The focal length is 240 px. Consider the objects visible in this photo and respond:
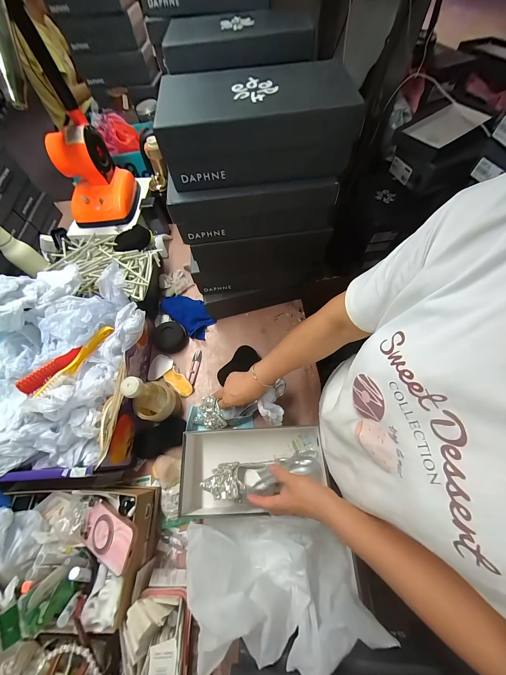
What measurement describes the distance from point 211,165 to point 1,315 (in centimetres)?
50.7

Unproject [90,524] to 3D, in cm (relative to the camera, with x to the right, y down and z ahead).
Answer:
(-30.8, 35.5, 45.4)

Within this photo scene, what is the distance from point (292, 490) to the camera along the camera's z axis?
15.11 inches

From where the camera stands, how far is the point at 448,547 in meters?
0.196

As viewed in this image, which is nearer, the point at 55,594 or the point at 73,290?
the point at 55,594

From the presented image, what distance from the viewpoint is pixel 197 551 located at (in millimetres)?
417

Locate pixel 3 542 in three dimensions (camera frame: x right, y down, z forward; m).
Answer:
(-0.429, 0.352, 0.413)

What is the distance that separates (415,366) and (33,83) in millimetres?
2005

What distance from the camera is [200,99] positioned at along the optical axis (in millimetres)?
371

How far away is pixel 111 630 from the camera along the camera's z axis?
14.82 inches

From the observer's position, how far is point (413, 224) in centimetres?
92.4

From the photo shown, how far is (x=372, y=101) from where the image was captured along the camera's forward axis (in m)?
0.888

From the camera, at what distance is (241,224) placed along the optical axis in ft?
1.505

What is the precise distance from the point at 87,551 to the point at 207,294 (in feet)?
1.896

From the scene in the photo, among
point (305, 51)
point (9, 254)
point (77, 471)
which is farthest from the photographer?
point (9, 254)

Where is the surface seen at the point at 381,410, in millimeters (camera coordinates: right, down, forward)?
(141, 80, 262)

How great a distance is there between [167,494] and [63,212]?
3.619ft

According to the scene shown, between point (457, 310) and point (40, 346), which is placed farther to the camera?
point (40, 346)

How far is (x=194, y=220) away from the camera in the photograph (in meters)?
0.436

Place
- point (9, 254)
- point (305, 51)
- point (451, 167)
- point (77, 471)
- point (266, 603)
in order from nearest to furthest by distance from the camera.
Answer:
point (266, 603) → point (77, 471) → point (305, 51) → point (9, 254) → point (451, 167)

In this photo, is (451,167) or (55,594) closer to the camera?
(55,594)

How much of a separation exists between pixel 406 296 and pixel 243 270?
0.401m

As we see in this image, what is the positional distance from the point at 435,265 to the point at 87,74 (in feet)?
5.244
